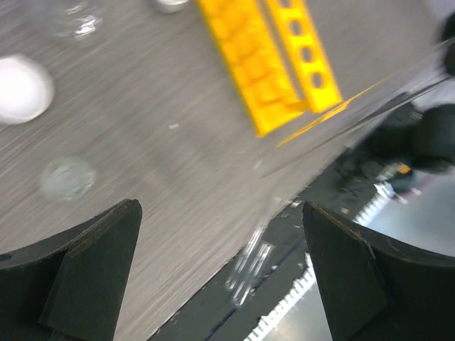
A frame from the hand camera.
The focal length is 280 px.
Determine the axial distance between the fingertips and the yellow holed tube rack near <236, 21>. 30.6 cm
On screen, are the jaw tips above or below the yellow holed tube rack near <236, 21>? below
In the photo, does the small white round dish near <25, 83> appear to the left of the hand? yes
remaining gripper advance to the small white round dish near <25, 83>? 18.1 cm
